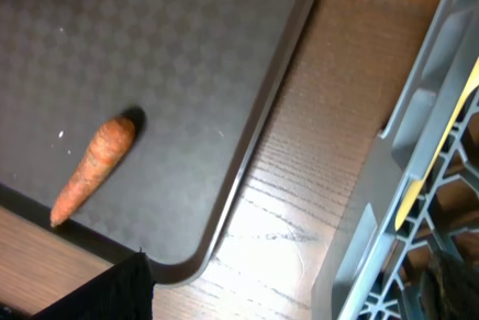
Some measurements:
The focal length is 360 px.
Question: which way in the cam pic up or down so the jaws face the grey rack seen at (365, 297)
a: down
b: up
Answer: a: down

Question: Find the left/right offset of the orange carrot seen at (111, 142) relative to the tips of the gripper.
a: left by 5 in
b: right by 5 in
Answer: a: left by 5 in

Question: How should I move, left or right, to get my gripper in line with the grey rack seen at (365, 297)?
a: left
b: right
Answer: b: right

Question: how far is the orange carrot in front of gripper along the direction its pointing
a: 15 in
b: 7 in
c: 3 in
Answer: b: 7 in

Question: Moving forward 4 in along where it's aimed, does the hand stay short of the grey rack seen at (365, 297)?
a: No
b: Yes
Answer: a: No

